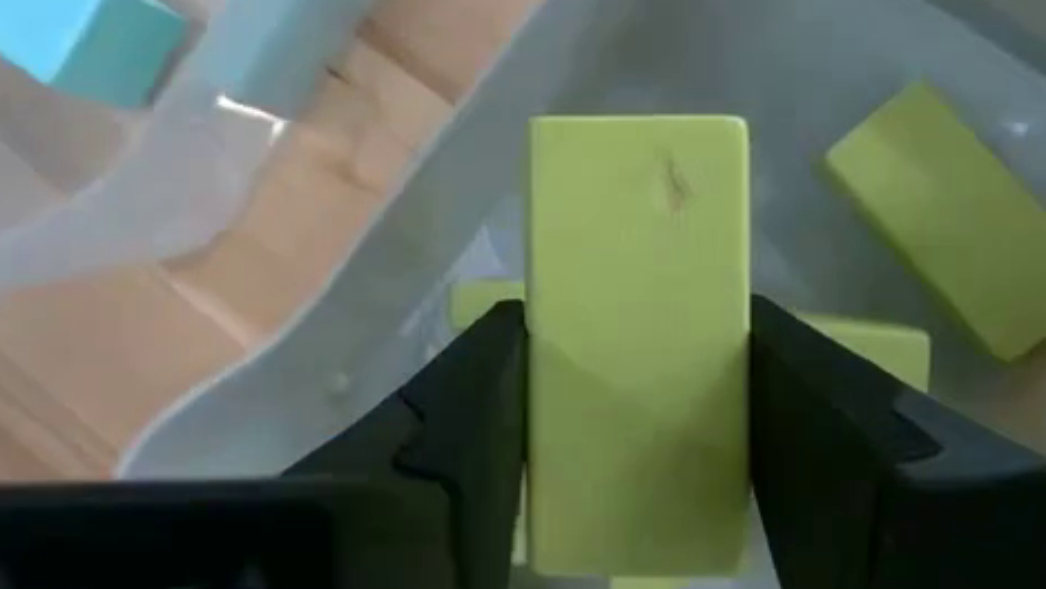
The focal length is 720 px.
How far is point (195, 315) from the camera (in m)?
0.203
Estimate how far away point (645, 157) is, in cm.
9.5
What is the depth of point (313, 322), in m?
0.142
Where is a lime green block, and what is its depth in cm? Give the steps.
Location: (1015, 277)
Edge pixels: (915, 267), (1013, 179)
Apparent span = √((1013 - 915)² + (267 - 179)²) = 132 px
Actual span ≈ 2.8 cm
Depth = focal length × actual span / apparent span = 720 × 2.8 / 132 = 15.3 cm
